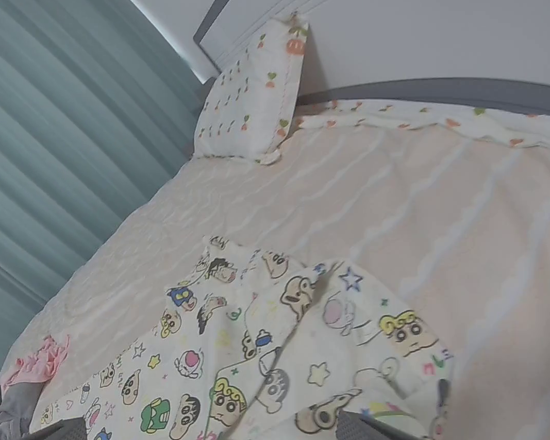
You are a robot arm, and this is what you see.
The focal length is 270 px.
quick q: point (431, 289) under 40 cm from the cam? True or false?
true
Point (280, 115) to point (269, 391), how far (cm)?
About 62.3 cm.
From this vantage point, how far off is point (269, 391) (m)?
Somewhere near 0.213 m.
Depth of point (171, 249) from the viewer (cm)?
Roughly 58.3 cm.
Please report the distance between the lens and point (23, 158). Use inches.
42.4 in or so.
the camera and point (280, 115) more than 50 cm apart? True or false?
true
